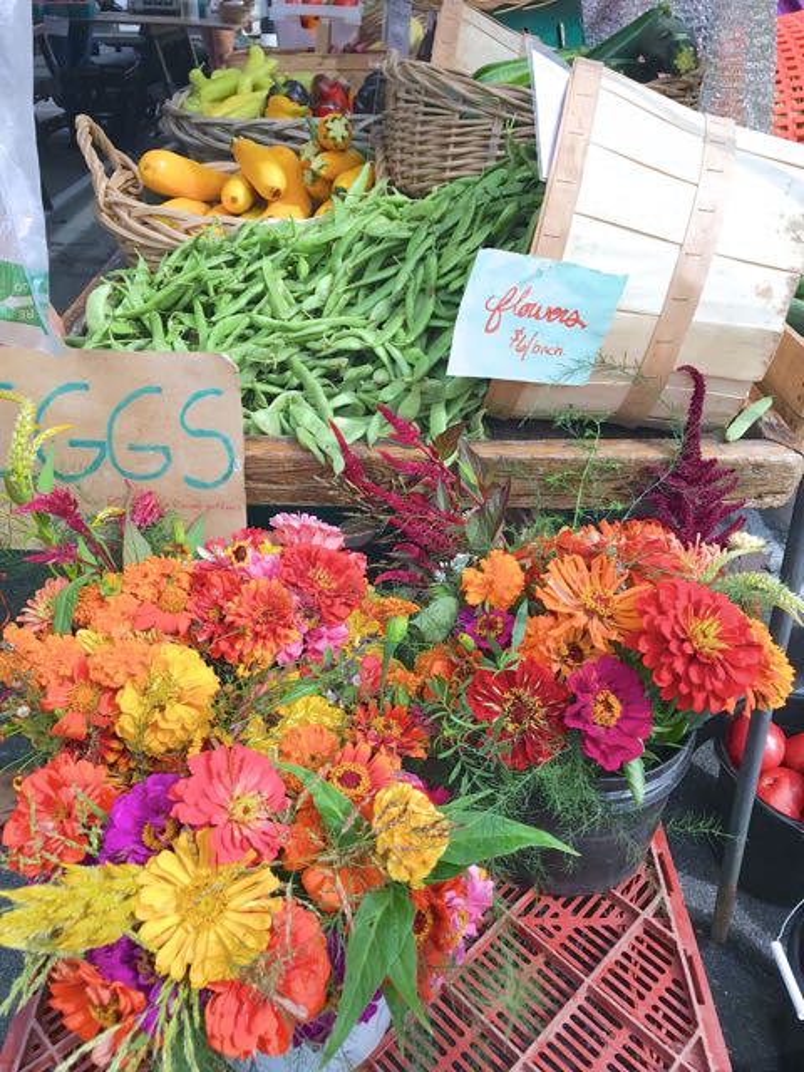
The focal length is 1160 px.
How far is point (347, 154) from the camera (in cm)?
192.3
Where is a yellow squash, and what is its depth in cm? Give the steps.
Location: (180, 176)
Edge pixels: (139, 164), (221, 188)
Apparent span = √((221 − 139)² + (188 − 164)²) = 85 px
Physical span ≈ 13.9 cm
Distance from the camera = focal length × physical span ÷ apparent span = 1160 × 13.9 ÷ 85 = 189.7 cm
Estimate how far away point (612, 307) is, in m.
1.331
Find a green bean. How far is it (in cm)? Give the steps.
Location: (310, 387)
Edge pixels: (292, 357), (330, 419)
Apparent span = √((330 − 292)² + (419 − 357)²) = 73 px
Physical span ≈ 9.2 cm
Distance from the camera = focal length × physical span ÷ apparent span = 1160 × 9.2 ÷ 73 = 146.2 cm
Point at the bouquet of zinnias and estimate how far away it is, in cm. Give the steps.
Location: (592, 650)
Edge pixels: (421, 670), (766, 627)
Apparent span = √((766 − 421)² + (670 − 627)²) = 348 px
Physical span ≈ 33.1 cm
Distance from the camera = focal length × physical span ÷ apparent span = 1160 × 33.1 ÷ 348 = 110.3 cm
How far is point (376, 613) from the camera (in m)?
1.227
